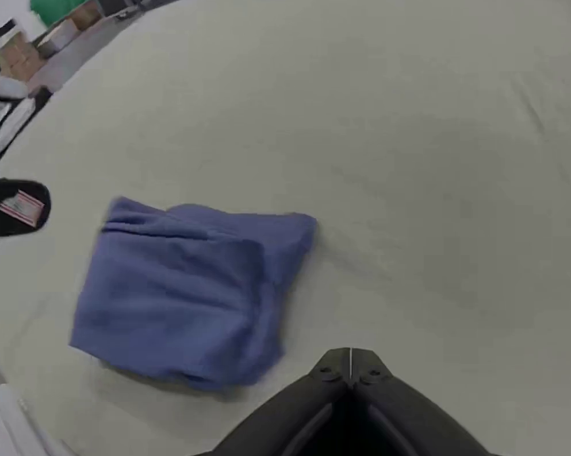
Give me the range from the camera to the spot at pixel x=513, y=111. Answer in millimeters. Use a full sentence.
The depth at the spot at pixel x=513, y=111 is 332 mm.
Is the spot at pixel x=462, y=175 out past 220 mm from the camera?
Yes
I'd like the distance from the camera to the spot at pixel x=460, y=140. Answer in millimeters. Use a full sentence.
From the lens, the spot at pixel x=460, y=140 is about 330 mm away.
